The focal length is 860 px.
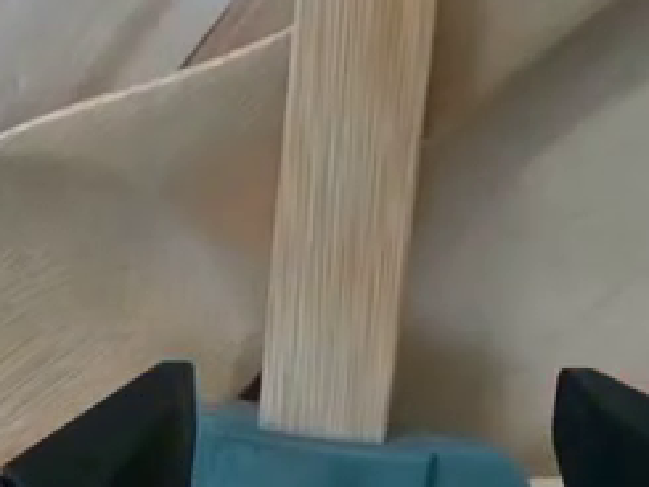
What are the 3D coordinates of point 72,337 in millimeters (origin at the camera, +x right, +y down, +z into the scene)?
(-41, 15, 139)

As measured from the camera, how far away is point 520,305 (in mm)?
132

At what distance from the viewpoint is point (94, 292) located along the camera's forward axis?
0.135 meters

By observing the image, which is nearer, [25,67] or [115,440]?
[115,440]

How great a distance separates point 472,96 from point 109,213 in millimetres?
56

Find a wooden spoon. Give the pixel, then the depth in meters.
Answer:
(22, 279), 0.135 meters

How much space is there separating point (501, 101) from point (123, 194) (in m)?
0.056

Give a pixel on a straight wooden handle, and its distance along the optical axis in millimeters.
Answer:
(358, 93), 105 millimeters

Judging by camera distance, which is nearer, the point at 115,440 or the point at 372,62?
the point at 115,440

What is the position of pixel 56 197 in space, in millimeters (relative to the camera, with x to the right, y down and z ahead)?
(-40, -7, 127)

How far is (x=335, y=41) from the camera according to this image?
10.4 cm

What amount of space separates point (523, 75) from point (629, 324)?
4.2 centimetres

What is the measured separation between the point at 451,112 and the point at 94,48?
0.052 metres

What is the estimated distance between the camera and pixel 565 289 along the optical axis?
13.0 centimetres

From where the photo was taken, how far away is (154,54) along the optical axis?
12.2 centimetres

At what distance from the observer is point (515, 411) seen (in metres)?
0.138

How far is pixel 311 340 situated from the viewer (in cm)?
11.5

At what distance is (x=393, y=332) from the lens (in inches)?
4.54

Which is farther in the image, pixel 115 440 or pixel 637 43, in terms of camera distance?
pixel 637 43
